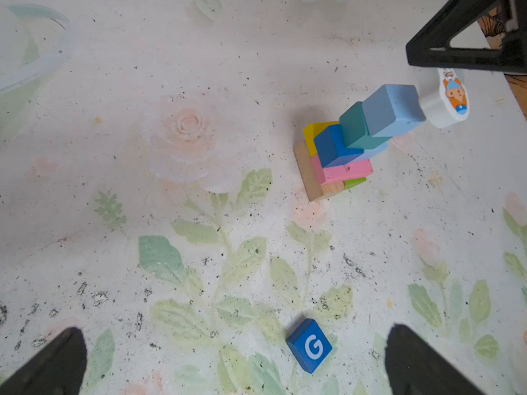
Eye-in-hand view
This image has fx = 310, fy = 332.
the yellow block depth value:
319 millimeters.
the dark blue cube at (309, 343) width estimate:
33 millimeters.
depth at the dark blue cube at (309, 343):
277 millimeters.
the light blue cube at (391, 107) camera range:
235 millimeters.
